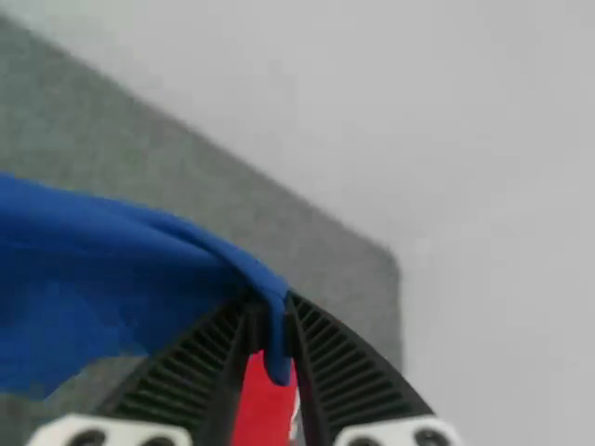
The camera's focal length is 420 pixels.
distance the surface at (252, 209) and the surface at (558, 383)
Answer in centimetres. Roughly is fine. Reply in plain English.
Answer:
Best guess: 42 centimetres.
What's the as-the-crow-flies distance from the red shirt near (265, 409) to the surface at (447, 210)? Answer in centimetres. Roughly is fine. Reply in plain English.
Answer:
Approximately 44 centimetres.
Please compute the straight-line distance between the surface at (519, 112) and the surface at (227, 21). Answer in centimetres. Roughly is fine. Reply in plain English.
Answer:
My estimate is 37 centimetres.
